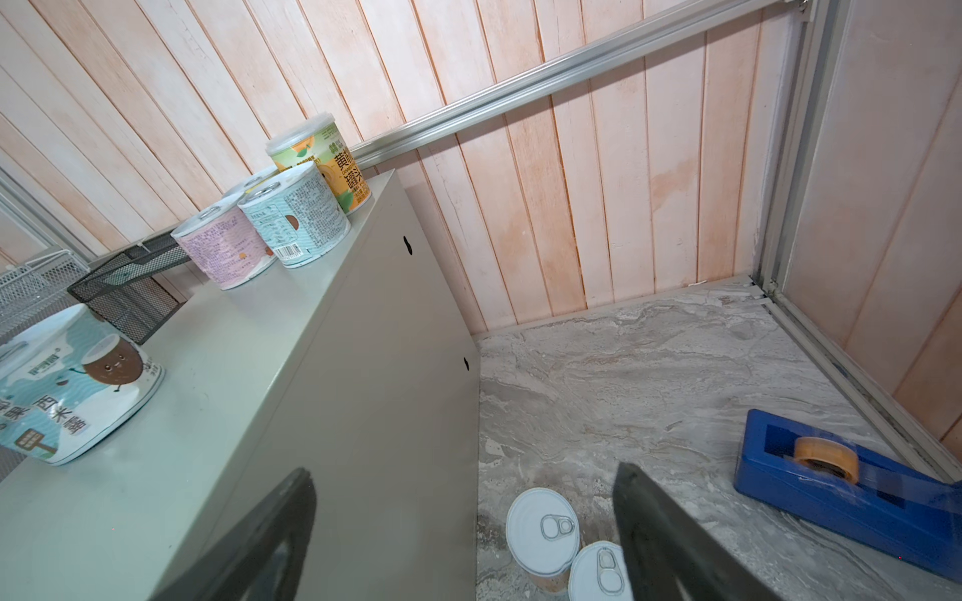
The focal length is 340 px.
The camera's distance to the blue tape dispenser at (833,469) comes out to 0.292m.
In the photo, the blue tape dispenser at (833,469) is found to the right of the gripper.
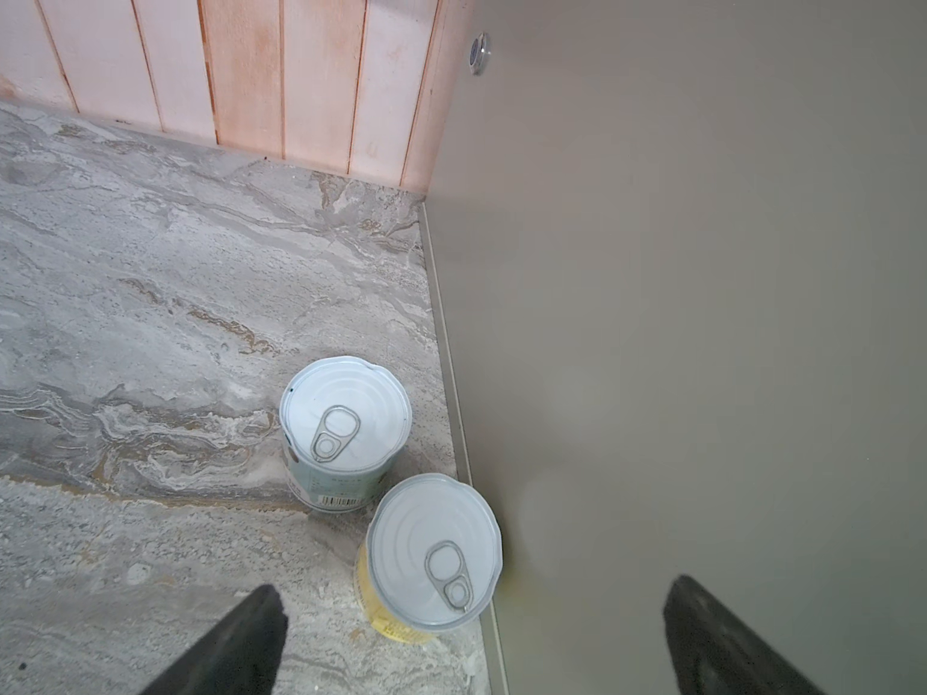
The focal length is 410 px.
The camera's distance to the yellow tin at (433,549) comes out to 0.217m.
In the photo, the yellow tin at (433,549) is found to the left of the gripper.
